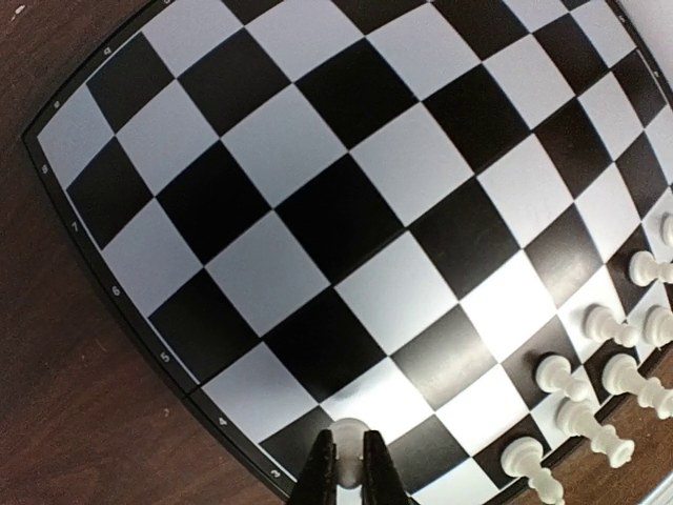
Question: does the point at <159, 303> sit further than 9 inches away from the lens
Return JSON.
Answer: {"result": false}

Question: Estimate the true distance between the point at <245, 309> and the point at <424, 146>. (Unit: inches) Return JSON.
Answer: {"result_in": 3.3}

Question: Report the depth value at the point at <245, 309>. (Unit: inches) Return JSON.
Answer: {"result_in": 4.7}

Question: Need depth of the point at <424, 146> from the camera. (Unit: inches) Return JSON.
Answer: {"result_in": 4.5}

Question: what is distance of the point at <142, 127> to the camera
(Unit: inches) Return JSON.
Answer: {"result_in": 4.3}

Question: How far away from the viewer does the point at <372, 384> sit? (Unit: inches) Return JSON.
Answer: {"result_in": 4.9}

